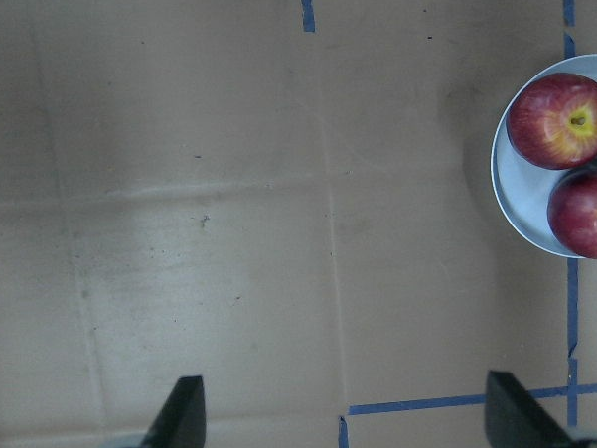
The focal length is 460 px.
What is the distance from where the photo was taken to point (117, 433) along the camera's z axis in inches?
18.65

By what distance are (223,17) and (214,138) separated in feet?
0.354

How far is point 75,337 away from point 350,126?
335 mm

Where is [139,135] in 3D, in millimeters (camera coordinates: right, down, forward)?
(-147, -82, 427)

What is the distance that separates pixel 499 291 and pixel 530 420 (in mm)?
357

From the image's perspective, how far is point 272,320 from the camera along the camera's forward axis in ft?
1.488

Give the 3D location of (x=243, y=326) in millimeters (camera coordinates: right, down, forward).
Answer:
(-54, 100, 455)

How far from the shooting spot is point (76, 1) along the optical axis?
1.345 feet

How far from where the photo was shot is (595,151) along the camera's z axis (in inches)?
14.01

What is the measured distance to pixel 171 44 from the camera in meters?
0.414

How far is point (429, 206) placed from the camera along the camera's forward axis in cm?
43.3

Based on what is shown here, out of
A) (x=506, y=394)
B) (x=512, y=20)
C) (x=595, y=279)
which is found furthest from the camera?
(x=595, y=279)

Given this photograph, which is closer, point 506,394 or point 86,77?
point 506,394

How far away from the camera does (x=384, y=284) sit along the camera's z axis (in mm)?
446

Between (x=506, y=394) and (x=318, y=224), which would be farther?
(x=318, y=224)

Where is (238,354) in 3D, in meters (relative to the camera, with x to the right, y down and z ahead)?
(-0.059, 0.129, 0.459)

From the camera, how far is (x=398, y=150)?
0.425m

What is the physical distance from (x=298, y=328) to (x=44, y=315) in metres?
0.248

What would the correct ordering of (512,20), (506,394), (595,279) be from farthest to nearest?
(595,279), (512,20), (506,394)

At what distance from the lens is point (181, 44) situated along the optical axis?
1.358 feet

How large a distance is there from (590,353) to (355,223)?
0.894ft

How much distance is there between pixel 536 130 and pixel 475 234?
4.60 inches
